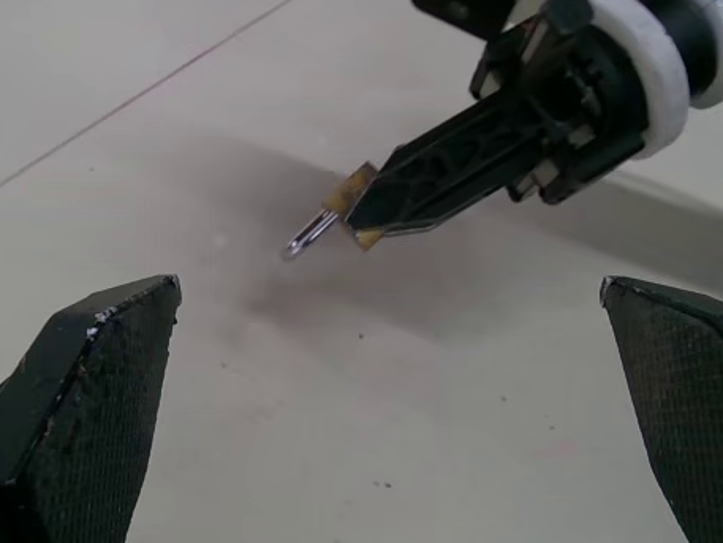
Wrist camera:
Does the spot at pixel (410, 387) fall at a range of less than 10 centimetres from the camera?

no

The spot at pixel (499, 138) or the spot at pixel (146, 455), which one's closer?

the spot at pixel (146, 455)

Check which of the spot at pixel (486, 86) and the spot at pixel (78, 165) is farther from the camera.

the spot at pixel (78, 165)

What distance is the spot at pixel (660, 95) from the camera at? Roughly is fine.

about 20 centimetres

depth from camera for the spot at pixel (261, 409)
Roughly is fine.

about 21 centimetres

